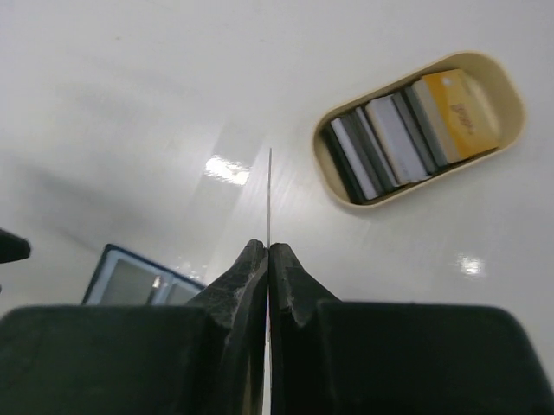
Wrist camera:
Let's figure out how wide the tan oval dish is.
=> about 101 millimetres
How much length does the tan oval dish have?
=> about 200 millimetres
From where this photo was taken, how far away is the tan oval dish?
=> about 332 millimetres
